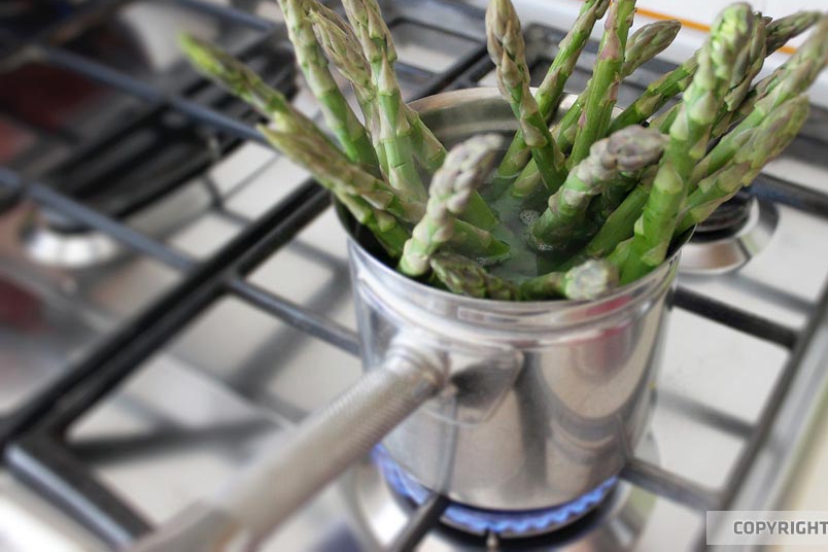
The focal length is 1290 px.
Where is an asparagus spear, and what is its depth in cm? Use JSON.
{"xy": [385, 70], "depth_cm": 55.1}
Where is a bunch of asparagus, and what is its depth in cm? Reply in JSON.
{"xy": [550, 166], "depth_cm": 57.9}
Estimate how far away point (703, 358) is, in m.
0.672
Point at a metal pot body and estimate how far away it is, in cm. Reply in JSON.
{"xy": [516, 366], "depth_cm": 53.3}
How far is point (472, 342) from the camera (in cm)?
52.7
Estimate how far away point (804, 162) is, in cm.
77.0
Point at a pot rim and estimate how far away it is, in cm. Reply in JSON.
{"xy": [496, 302], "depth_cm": 51.1}
